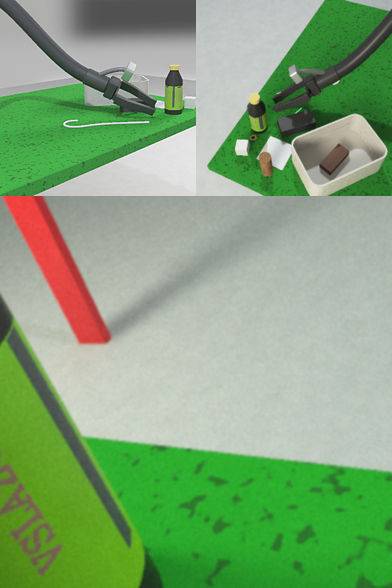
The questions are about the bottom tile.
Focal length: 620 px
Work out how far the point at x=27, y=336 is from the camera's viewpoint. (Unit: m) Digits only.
2.319
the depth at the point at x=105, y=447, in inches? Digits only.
9.6
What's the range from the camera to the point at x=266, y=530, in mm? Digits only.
179
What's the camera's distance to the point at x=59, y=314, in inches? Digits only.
93.9
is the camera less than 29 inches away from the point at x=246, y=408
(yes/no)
no
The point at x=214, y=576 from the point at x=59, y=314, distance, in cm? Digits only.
230.4
